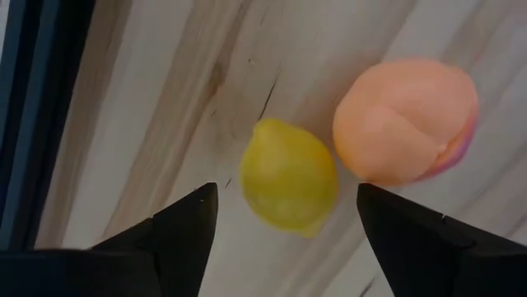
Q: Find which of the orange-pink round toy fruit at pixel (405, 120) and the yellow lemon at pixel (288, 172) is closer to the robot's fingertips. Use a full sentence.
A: Of the orange-pink round toy fruit at pixel (405, 120) and the yellow lemon at pixel (288, 172), the one the claw is nearest to is the yellow lemon.
